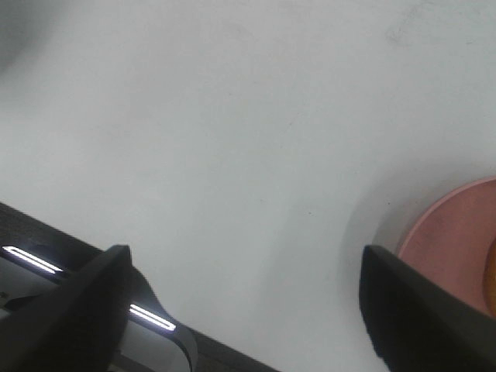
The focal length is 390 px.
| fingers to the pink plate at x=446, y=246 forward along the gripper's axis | 0.166 metres |
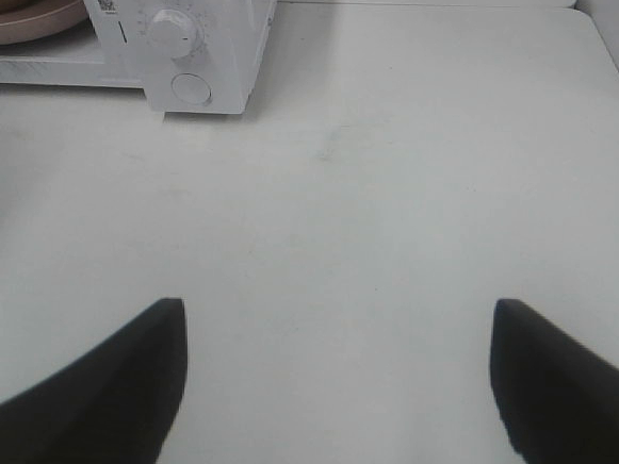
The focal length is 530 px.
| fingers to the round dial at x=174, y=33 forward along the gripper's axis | 0.362 metres |
